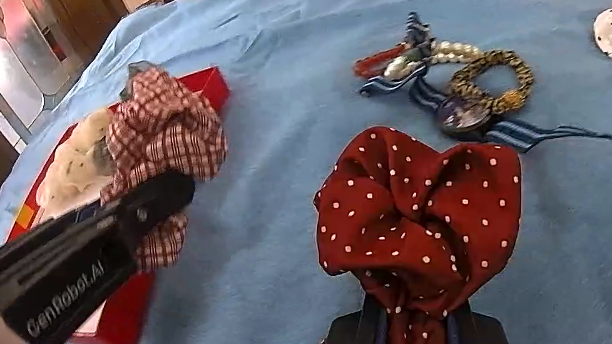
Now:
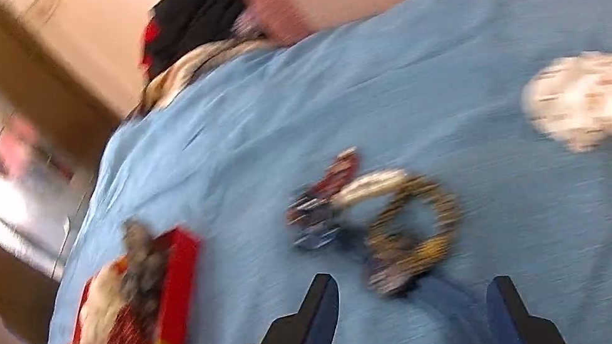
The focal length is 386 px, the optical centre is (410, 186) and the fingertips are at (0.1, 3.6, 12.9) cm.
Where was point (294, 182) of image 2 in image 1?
[354, 52]
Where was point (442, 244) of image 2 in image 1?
[523, 96]
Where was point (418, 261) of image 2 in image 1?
[500, 105]
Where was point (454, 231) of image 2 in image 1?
[530, 92]
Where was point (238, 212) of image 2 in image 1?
[284, 69]
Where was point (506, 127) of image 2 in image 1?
[569, 43]
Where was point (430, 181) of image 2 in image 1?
[512, 55]
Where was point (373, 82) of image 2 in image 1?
[437, 0]
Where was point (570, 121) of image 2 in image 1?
out of view
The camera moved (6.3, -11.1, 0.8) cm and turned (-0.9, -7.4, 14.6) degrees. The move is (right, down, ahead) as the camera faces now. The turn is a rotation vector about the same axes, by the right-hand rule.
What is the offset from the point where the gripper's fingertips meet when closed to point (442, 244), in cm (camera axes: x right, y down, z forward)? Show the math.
Match in image 1: (523, 96)
Lens distortion: small
With the camera's turn undone = (523, 96) rotated by (0.9, 7.4, -14.6) degrees = (551, 52)
Shift in y = 52 - 244 = -192 px
Pixels from centre = 52 - 186 = -134 px
Depth = (focal length * move down - pixels from centre * move ahead) / shift = (386 * (-11.1) - (-134) * 0.8) / (-192) = (-4284.6 - (-107.2)) / (-192) = -4177.4 / (-192) = 21.8 cm
Right of the camera = (x - centre x) * depth / focal length = (442 - 410) * 21.8 / 386 = 1.8 cm
Down from the camera = (y - centre y) * depth / focal length = (244 - 186) * 21.8 / 386 = 3.3 cm
From the fingertips = (right, down, depth) - fingertips = (1.8, 3.3, 21.8) - (0.1, 3.6, 12.9) = (1.7, -0.3, 8.9) cm
Would closing now pinch that exact spot? no
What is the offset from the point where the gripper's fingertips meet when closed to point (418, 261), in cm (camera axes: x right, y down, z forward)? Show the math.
Match in image 1: (500, 105)
Lens distortion: small
With the camera's turn undone = (500, 105) rotated by (0.9, 7.4, -14.6) degrees = (529, 68)
Shift in y = 68 - 261 = -193 px
Pixels from centre = 68 - 186 = -118 px
Depth = (focal length * move down - pixels from centre * move ahead) / shift = (386 * (-11.1) - (-118) * 0.8) / (-193) = (-4284.6 - (-94.4)) / (-193) = -4190.2 / (-193) = 21.7 cm
Right of the camera = (x - centre x) * depth / focal length = (418 - 410) * 21.7 / 386 = 0.4 cm
Down from the camera = (y - centre y) * depth / focal length = (261 - 186) * 21.7 / 386 = 4.2 cm
From the fingertips = (right, down, depth) - fingertips = (0.4, 4.2, 21.7) - (0.1, 3.6, 12.9) = (0.3, 0.6, 8.8) cm
Would closing now pinch that exact spot? no
